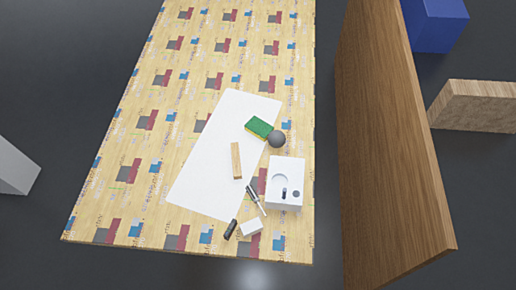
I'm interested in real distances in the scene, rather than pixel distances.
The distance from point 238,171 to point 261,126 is 20.1 cm.
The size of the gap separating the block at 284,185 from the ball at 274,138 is 5.0 cm.
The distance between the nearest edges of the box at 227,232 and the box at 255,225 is 1.4 cm.
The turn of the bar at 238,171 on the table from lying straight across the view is 83 deg.
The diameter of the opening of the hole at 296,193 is 2.6 cm.
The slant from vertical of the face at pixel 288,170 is 89 deg.
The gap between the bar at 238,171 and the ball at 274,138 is 10.3 cm.
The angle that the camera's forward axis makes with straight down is 33 deg.
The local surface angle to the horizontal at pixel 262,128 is 0 deg.
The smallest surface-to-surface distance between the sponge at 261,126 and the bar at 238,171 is 6.5 cm.
